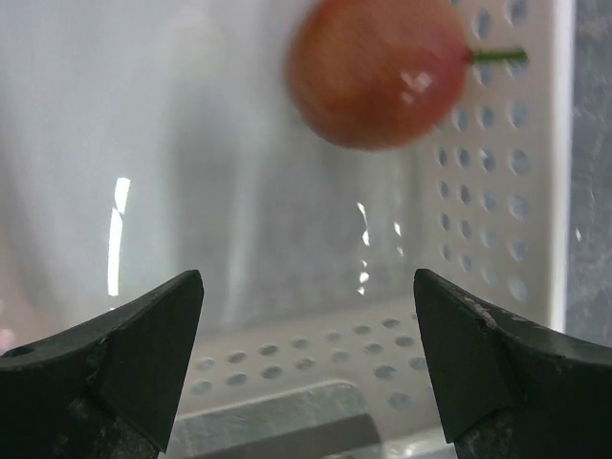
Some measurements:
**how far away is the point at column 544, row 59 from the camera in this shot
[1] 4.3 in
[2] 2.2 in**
1

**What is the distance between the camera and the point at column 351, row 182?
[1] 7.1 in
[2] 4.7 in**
1

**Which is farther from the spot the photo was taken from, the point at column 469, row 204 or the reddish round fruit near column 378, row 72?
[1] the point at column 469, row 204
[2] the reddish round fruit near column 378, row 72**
1

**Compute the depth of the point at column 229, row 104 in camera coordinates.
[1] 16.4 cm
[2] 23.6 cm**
1

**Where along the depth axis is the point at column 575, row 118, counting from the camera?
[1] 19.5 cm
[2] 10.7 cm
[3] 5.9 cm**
1

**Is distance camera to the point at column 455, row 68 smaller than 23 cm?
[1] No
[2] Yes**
2

